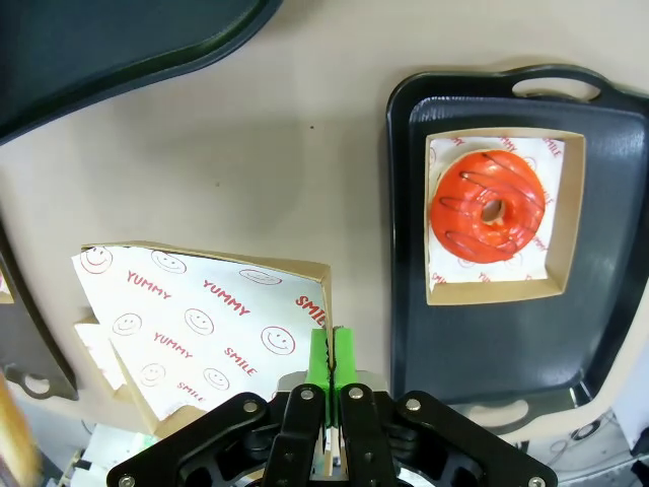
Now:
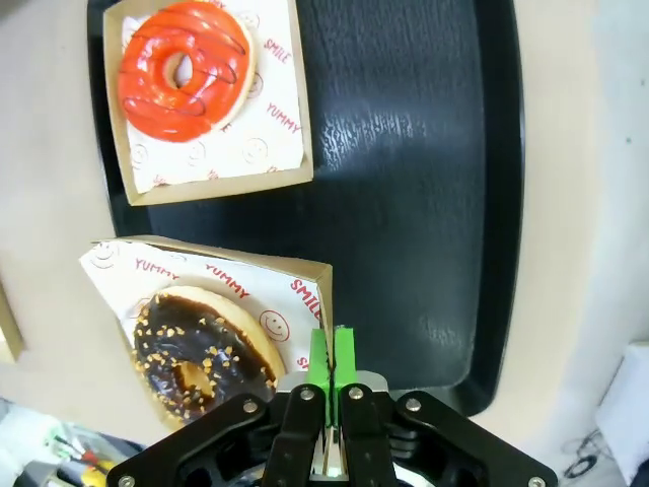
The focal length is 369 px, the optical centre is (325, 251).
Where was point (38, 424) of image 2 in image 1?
[131, 439]
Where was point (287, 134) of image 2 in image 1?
[537, 252]
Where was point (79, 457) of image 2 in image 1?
hidden
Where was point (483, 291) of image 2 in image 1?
[604, 333]
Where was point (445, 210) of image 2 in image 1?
[599, 291]
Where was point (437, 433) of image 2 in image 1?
on the gripper
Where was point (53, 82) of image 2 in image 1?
[296, 163]
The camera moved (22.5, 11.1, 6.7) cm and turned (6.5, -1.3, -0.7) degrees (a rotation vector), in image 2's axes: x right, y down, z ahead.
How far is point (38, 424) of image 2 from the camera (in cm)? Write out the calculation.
Same point in image 1: (131, 439)
Lens distortion: too large to triangulate
Depth ≈ 59.6 cm
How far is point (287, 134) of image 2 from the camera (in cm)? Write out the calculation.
Same point in image 1: (537, 252)
Lens distortion: too large to triangulate
Depth ≈ 22.5 cm
